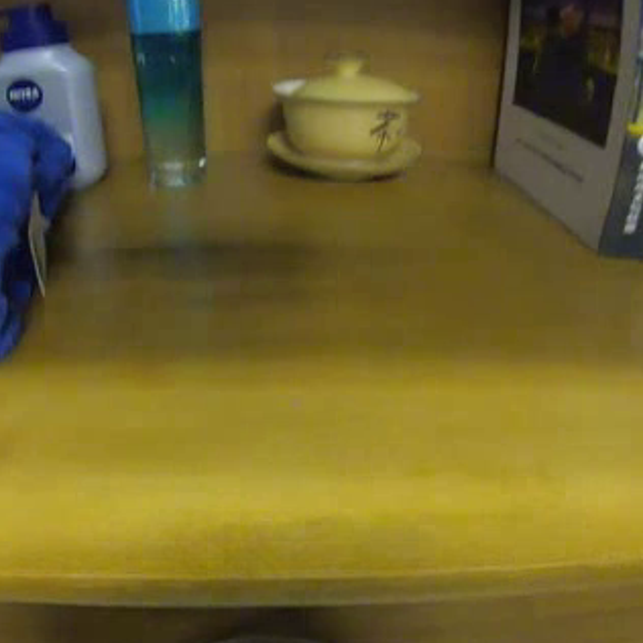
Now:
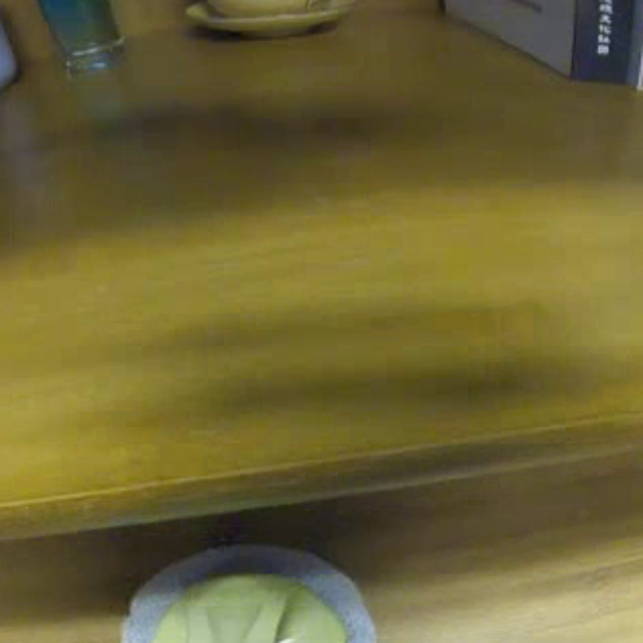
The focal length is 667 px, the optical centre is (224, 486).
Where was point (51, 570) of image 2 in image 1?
[82, 642]
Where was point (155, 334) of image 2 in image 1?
[235, 452]
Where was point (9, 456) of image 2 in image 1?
[104, 535]
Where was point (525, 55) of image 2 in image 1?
[560, 225]
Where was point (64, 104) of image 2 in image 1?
[143, 214]
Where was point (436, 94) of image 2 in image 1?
[480, 261]
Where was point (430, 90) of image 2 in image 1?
[475, 256]
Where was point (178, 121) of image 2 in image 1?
[256, 256]
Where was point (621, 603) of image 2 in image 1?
out of view
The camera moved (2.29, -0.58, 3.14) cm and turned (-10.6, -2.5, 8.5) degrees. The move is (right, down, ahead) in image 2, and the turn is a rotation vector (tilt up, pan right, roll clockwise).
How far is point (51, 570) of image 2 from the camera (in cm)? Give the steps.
In image 1: (82, 642)
Lens distortion: too large to triangulate
Depth by eye ≈ 24.1 cm
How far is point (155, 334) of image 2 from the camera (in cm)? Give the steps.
In image 1: (235, 452)
Lens distortion: too large to triangulate
Depth by eye ≈ 15.1 cm
